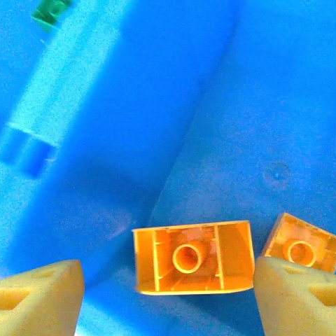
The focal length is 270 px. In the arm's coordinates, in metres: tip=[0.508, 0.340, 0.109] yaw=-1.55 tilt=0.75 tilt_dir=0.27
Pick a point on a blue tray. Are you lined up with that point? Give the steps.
Blue tray: at (277, 105)
Spot straight below the gripper: (186, 264)
Error right in the image ≈ 0.057 m
Error up in the image ≈ 0.094 m
Image right, in the arm's axes = (cos(yaw), sin(yaw)) = (cos(-1.55), sin(-1.55)) = (0.021, -1.000)
Image up, in the arm's axes = (-sin(yaw), cos(yaw)) = (1.000, 0.021)
Move = error right * image right + error up * image up = 0.057 * (0.021, -1.000) + 0.094 * (1.000, 0.021) = (0.095, -0.055) m
Goal = tip + move = (0.508, 0.340) + (0.095, -0.055) = (0.603, 0.285) m
Distance to move = sqrt(0.095^2 + (-0.055)^2) = 0.110 m
Lined up (within 0.02 m)? 0.110 >= 0.02, so no
